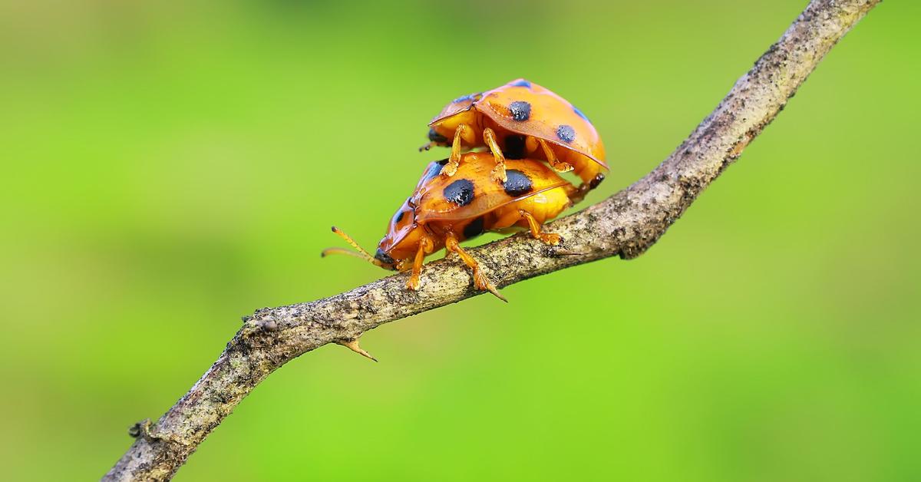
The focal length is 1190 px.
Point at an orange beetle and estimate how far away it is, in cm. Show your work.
Position in the image: (466, 212)
Edges: (324, 255), (563, 179)
Span in pixels = sqrt((563 - 324)**2 + (255 - 179)**2) = 251 px
Actual span ~ 1.2 cm
Depth = focal length * actual span / span in pixels = 1190 * 1.2 / 251 = 5.7 cm
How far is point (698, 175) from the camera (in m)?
0.056
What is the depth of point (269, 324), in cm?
5.3
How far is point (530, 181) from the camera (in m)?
0.058
